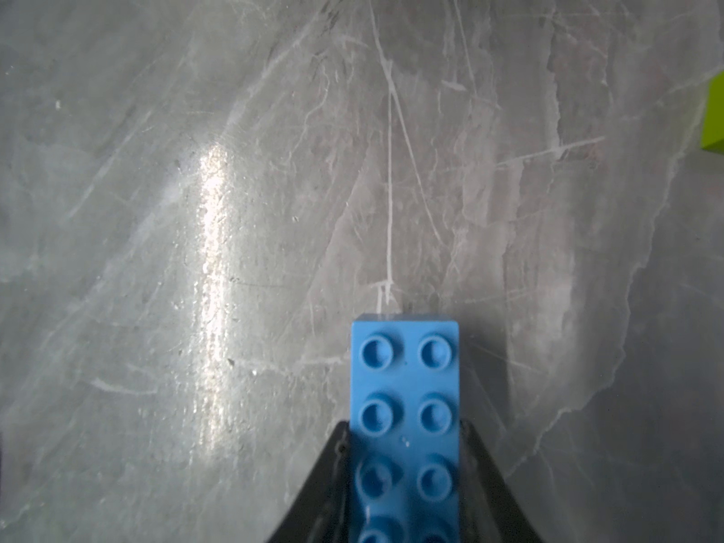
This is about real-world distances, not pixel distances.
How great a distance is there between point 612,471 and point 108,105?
0.868 ft

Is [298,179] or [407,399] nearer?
[407,399]

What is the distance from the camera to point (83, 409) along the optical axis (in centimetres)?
14.1

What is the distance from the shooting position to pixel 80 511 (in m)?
0.141

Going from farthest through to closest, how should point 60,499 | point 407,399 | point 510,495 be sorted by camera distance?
point 60,499 → point 407,399 → point 510,495

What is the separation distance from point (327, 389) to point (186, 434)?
61mm

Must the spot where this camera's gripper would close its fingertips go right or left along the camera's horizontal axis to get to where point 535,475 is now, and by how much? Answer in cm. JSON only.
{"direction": "right", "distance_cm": 6.3}

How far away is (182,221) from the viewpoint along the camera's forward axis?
140 mm

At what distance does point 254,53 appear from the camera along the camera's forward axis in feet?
0.456

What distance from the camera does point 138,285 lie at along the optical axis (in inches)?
5.54

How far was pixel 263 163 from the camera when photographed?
0.137 metres

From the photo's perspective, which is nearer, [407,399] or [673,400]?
[407,399]

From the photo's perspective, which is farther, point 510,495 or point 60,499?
point 60,499

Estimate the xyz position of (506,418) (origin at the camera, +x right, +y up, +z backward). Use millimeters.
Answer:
(63, -59, -126)

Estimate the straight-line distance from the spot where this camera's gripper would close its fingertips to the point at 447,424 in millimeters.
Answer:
22

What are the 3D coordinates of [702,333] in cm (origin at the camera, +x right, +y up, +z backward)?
(15.2, -2.6, -12.0)

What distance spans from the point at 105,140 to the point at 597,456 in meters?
0.248

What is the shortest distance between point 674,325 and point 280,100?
0.198 m

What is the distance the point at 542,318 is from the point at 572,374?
26 mm

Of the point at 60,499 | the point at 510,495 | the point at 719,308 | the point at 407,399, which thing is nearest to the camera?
the point at 510,495

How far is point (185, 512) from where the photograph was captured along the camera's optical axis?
0.137m

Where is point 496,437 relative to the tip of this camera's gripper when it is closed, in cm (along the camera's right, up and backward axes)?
(4.7, -1.8, -3.1)

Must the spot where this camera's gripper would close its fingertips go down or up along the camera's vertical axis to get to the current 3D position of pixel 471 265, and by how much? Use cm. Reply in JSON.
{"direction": "up", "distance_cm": 5.1}

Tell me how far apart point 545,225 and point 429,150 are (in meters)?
0.061

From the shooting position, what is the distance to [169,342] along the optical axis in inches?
5.47

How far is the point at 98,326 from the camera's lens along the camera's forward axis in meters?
0.142

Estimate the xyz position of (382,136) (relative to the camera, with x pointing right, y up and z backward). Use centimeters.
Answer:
(1.0, 5.6, -13.3)
